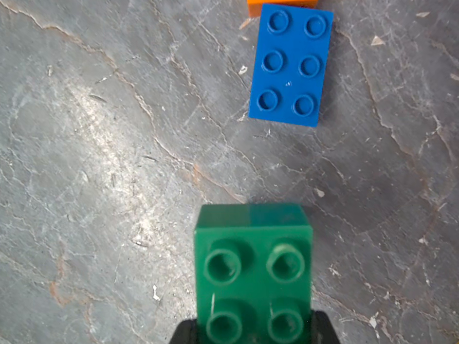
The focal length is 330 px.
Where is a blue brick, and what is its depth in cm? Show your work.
Position in the image: (293, 41)
Opposite edges: (255, 60), (325, 69)
Apparent span = sqrt((325 - 255)^2 + (69 - 60)^2) = 71 px
Actual span ≈ 3.1 cm
Distance = focal length * actual span / apparent span = 330 * 3.1 / 71 = 14.4 cm
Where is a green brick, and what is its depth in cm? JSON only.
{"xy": [251, 239], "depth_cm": 8.6}
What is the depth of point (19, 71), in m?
0.174
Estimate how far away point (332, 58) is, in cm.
16.4
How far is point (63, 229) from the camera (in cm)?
18.1
